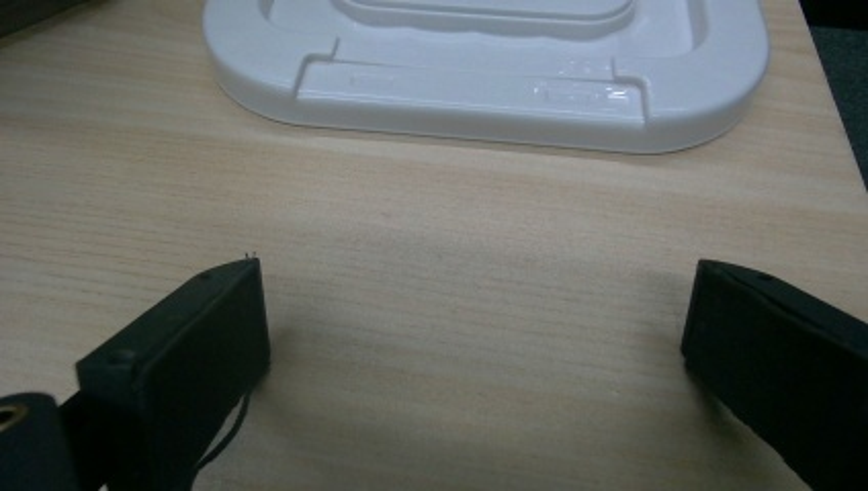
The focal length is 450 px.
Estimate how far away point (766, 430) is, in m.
0.068
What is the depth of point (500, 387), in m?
0.095
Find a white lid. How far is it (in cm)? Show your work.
Location: (623, 76)
Edges: (218, 76), (760, 76)
Apparent span = 760 - 218 = 542 px
Real span: about 15.2 cm
Distance from the camera = focal length * real span / apparent span = 450 * 15.2 / 542 = 12.6 cm
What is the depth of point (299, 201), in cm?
11.8
